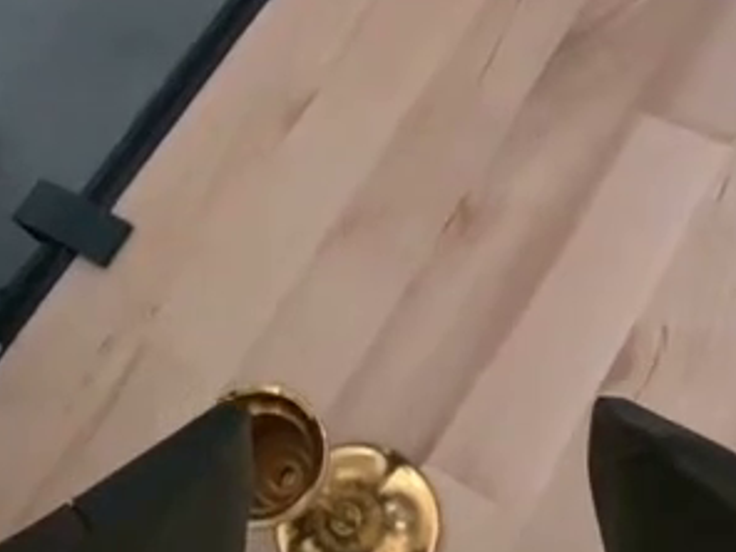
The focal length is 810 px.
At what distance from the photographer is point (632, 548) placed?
3.67 inches

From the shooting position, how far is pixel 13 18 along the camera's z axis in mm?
1576

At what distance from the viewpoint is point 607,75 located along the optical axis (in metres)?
0.386

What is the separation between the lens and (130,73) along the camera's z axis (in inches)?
58.13

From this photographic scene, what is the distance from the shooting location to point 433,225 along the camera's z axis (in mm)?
370

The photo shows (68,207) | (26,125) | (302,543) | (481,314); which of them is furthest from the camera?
(26,125)

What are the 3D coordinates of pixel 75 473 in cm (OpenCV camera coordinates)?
(-12.8, 8.7, 34.8)

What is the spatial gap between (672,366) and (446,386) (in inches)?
3.63

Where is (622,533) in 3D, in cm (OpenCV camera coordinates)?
(3.0, 3.1, 9.5)

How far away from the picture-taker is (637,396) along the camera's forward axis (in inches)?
12.92

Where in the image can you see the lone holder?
(334, 513)

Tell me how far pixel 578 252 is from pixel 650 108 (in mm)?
80

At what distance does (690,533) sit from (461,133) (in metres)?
0.319

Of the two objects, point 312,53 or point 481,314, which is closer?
point 481,314

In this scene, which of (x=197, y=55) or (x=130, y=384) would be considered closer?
(x=130, y=384)

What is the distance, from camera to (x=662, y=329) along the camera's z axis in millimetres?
337

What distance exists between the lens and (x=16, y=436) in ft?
1.177

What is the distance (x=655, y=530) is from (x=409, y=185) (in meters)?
0.301
